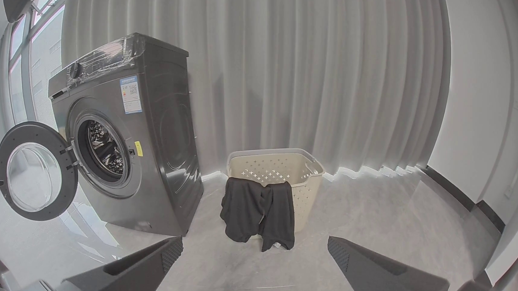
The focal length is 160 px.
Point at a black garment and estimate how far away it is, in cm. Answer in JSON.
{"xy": [254, 208], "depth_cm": 54.6}
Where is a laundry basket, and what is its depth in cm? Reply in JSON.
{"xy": [296, 167], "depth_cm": 79.6}
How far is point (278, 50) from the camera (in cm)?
79.0
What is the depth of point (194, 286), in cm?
48.0
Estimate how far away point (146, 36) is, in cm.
34.1
